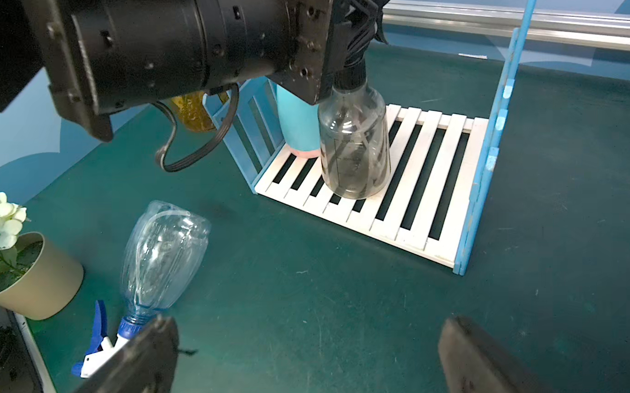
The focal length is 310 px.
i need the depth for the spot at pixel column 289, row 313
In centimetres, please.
36.2cm
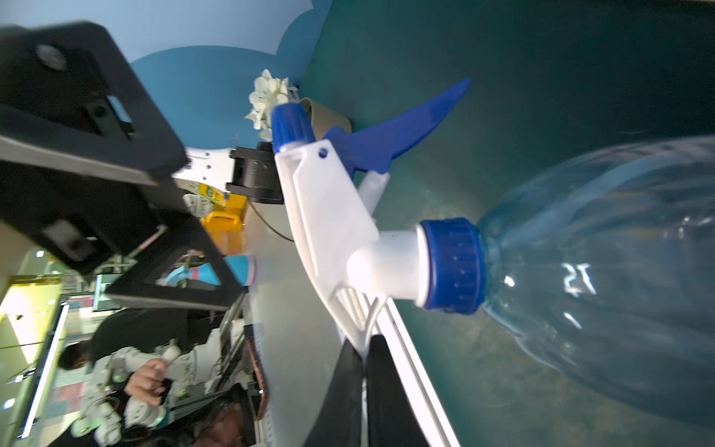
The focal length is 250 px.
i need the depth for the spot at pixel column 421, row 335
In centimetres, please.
27.3cm
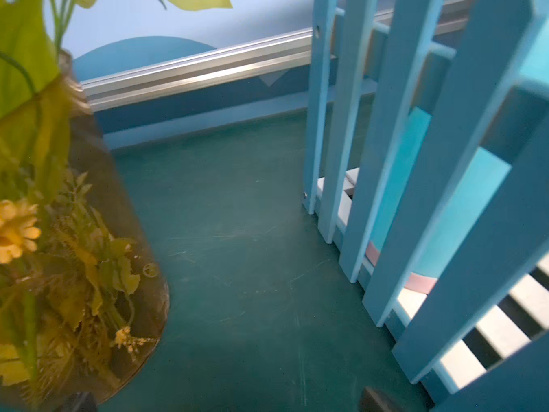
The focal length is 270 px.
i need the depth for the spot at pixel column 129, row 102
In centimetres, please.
35.4cm
